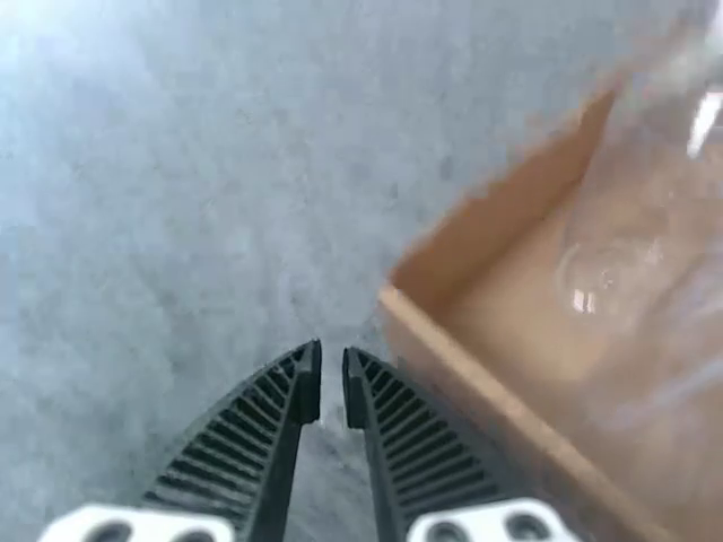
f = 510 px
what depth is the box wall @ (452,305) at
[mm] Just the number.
196
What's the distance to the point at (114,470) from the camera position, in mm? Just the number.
174
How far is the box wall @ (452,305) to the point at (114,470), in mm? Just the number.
132
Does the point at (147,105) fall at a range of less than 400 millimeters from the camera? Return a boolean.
true
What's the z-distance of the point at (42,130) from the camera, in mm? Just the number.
262
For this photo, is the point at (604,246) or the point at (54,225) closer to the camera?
point at (604,246)
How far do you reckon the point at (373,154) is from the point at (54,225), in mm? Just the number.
147
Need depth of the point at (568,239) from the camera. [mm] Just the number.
204
